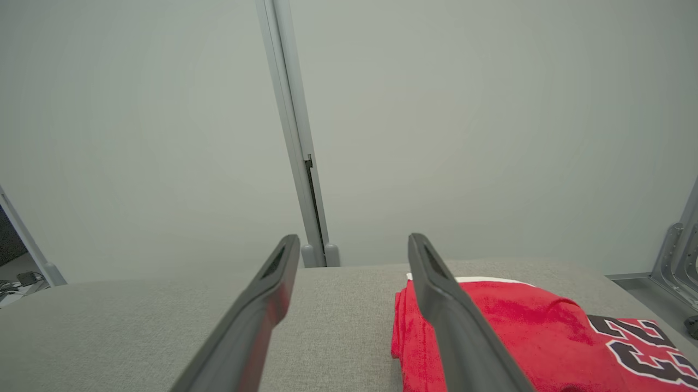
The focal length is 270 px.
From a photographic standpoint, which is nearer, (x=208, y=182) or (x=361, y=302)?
(x=361, y=302)

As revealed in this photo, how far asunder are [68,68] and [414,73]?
87.8 cm

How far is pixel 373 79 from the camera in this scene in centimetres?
60.6

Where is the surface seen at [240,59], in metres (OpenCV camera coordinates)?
(-0.251, -0.373, 0.616)

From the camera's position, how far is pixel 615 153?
0.61m

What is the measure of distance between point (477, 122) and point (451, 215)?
23.9 centimetres

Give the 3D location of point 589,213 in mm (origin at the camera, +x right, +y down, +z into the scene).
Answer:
(622, -15, 675)

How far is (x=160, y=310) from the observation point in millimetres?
390

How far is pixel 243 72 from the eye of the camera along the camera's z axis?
2.055ft

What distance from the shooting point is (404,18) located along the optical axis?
554 mm

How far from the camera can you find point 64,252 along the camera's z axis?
2.977ft

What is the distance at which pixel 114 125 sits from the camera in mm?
708

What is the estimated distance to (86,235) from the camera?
0.87 m

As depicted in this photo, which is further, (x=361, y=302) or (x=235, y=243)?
(x=235, y=243)

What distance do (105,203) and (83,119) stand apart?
24.8 centimetres

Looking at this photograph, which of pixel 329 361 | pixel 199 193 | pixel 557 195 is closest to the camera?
pixel 329 361

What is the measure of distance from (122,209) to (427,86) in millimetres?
938
